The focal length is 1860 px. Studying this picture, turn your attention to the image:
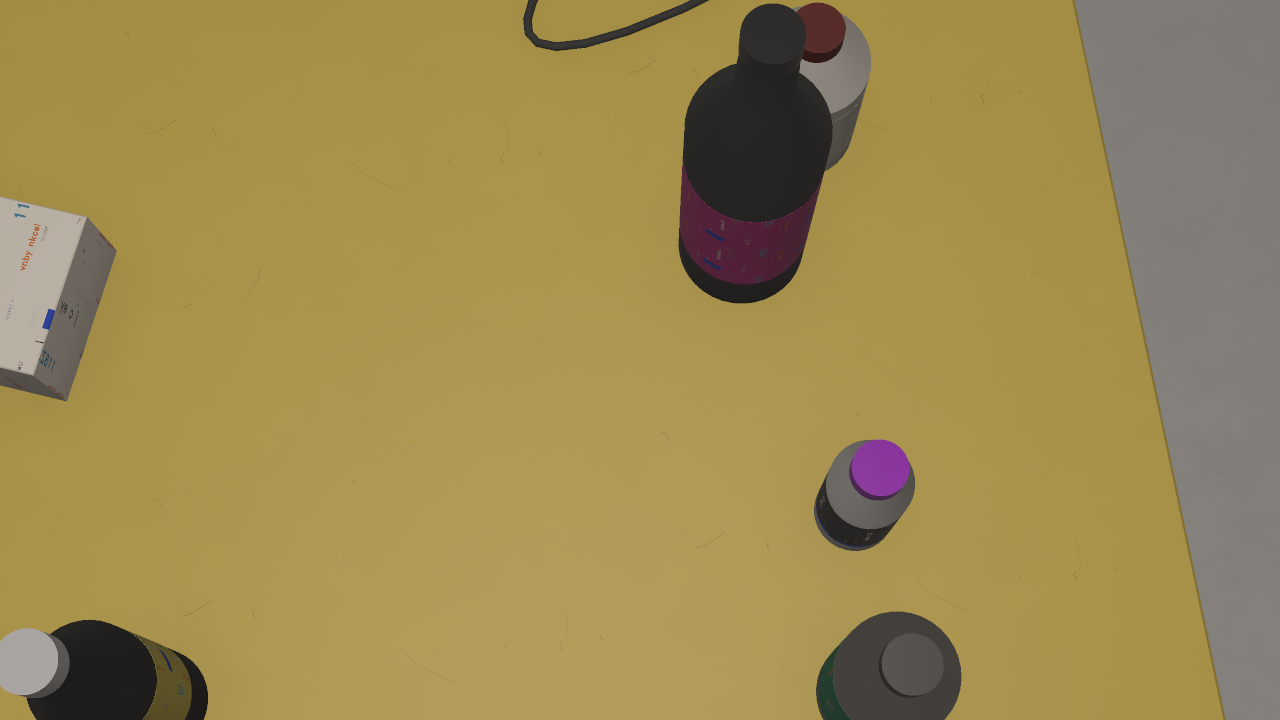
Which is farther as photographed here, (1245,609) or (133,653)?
(1245,609)

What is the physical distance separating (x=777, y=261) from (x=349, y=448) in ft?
0.905

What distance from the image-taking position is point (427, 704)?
1.063m

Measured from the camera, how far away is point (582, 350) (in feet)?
3.660

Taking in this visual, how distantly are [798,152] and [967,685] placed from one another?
33.9 centimetres

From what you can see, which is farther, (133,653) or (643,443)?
(643,443)

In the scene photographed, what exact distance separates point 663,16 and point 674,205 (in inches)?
4.86

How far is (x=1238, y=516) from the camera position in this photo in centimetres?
188.1

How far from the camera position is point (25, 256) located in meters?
1.065

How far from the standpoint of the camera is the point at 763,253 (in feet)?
3.380

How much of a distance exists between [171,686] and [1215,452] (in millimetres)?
1241

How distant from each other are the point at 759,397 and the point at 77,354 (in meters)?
0.406

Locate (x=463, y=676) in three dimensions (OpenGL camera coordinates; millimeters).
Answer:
(-101, -181, -1067)

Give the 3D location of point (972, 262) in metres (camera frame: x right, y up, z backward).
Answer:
(0.201, 0.059, -1.129)

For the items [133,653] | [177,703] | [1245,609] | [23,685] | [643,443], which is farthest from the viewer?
[1245,609]

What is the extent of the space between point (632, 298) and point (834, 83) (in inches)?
7.25

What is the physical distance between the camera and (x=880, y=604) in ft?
3.531

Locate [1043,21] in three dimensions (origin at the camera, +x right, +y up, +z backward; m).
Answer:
(0.253, 0.212, -1.169)

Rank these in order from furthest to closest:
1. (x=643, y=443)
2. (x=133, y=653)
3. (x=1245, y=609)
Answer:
(x=1245, y=609), (x=643, y=443), (x=133, y=653)

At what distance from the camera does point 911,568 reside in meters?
1.081

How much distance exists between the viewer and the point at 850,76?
1041 mm

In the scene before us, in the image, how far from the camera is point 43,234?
106.8 cm

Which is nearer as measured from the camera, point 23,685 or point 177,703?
point 23,685
